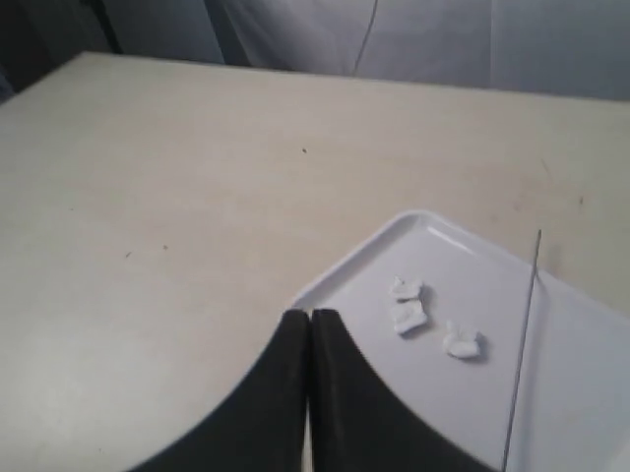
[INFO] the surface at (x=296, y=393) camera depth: 8.0 centimeters
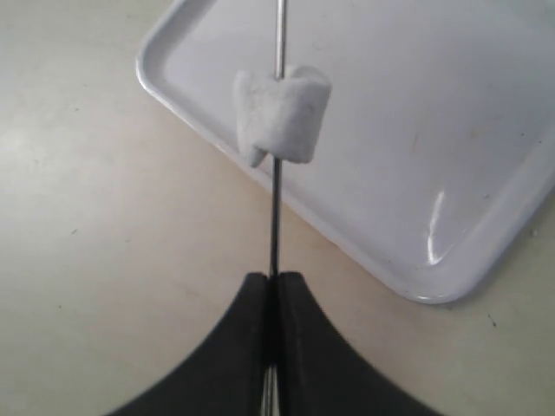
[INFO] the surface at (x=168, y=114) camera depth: 29.4 centimeters
